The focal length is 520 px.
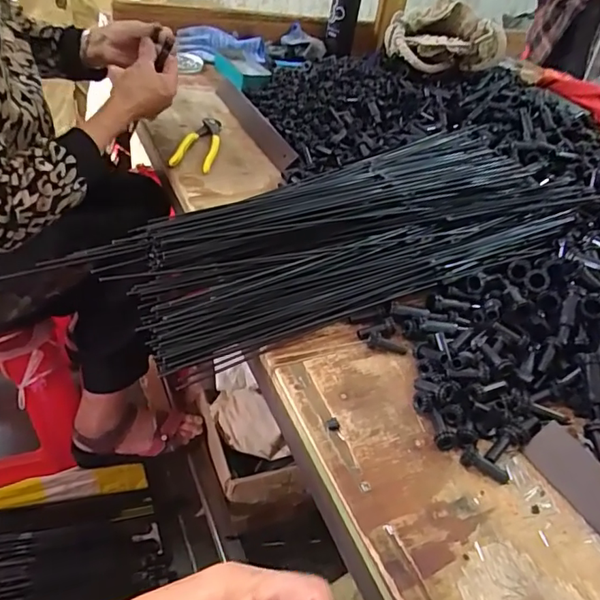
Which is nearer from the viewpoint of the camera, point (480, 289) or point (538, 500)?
point (538, 500)

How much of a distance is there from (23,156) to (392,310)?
481mm

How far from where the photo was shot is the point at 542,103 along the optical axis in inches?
37.34

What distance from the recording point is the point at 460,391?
0.46 meters

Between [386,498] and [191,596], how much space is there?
183mm

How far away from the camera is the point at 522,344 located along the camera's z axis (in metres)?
0.51

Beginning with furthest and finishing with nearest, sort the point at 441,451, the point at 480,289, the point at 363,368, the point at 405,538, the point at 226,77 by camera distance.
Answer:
the point at 226,77
the point at 480,289
the point at 363,368
the point at 441,451
the point at 405,538

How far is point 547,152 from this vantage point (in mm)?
801

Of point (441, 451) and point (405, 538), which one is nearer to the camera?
point (405, 538)

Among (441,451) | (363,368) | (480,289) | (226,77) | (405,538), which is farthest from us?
(226,77)

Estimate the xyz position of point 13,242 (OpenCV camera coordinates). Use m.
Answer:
(-0.349, -0.070, 0.633)

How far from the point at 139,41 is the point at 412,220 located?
48.2 centimetres

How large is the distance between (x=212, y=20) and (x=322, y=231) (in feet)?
2.42

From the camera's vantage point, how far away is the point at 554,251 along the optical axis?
0.60 m

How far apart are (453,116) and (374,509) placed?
2.573 feet

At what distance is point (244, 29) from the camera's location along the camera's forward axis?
44.20 inches

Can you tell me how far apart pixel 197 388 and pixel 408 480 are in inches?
28.25

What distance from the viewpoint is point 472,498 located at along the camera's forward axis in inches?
15.64

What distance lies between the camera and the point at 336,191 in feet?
2.07

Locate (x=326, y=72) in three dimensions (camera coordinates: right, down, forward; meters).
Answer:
(0.048, -0.411, 0.930)

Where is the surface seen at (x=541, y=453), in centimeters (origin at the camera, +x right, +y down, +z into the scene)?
(20.2, 12.9, 42.9)

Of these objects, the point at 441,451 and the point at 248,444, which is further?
the point at 248,444

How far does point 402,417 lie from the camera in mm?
446
